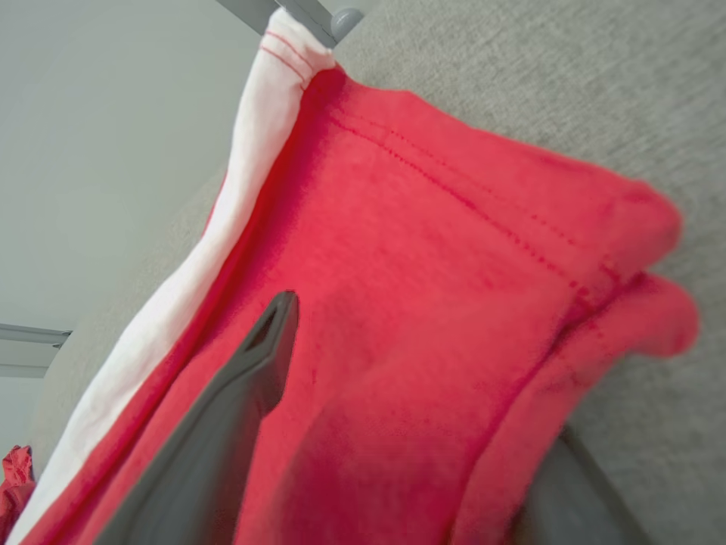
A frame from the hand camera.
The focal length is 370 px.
From the viewpoint of this photo, the red cloth at pixel (441, 250) is 93 mm away.
Looking through the camera, the spot at pixel (92, 172) is about 564 mm away.
Looking through the camera, the spot at pixel (98, 36) is about 396 mm away.
Looking at the spot at pixel (239, 331) and the spot at pixel (674, 56), the camera sits closer to the spot at pixel (674, 56).
